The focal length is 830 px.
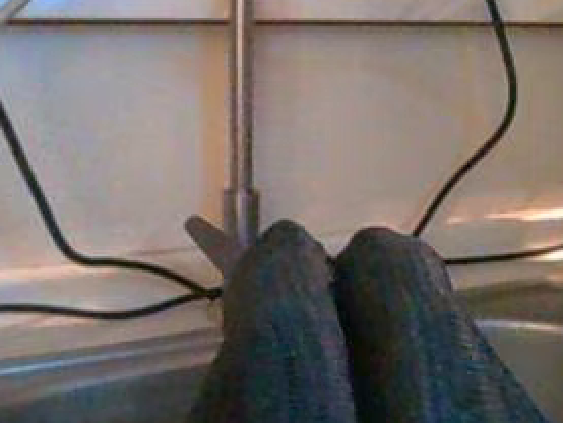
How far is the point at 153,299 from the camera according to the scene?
1.843 feet

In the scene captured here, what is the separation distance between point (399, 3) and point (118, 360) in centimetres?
32.5

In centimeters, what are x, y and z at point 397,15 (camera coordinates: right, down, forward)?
(8.5, -14.5, 60.4)

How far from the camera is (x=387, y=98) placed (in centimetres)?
63.7

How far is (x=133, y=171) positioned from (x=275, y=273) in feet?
1.605

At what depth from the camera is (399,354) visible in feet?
0.234

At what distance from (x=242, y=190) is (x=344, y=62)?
144 mm

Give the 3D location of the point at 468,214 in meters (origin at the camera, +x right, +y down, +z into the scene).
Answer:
(0.159, 0.003, 0.699)

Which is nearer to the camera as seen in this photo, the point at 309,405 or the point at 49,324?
the point at 309,405

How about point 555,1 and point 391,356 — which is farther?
point 555,1

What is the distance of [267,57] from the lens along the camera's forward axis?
588mm

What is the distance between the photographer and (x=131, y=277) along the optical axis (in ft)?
1.833

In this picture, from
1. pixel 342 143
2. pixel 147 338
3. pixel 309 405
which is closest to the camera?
pixel 309 405

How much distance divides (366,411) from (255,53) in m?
0.531

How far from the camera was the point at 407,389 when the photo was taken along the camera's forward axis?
0.068 m

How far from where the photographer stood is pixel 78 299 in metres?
0.542

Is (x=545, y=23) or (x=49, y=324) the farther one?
(x=545, y=23)

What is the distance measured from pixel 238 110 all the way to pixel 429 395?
469mm

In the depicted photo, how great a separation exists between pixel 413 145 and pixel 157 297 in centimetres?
24.1

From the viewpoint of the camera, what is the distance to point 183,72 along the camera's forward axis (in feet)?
1.850

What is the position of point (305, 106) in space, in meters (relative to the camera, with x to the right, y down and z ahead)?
(0.018, -0.078, 0.611)

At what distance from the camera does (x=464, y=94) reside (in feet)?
2.186

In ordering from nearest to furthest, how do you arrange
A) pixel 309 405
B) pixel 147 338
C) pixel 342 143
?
pixel 309 405
pixel 147 338
pixel 342 143
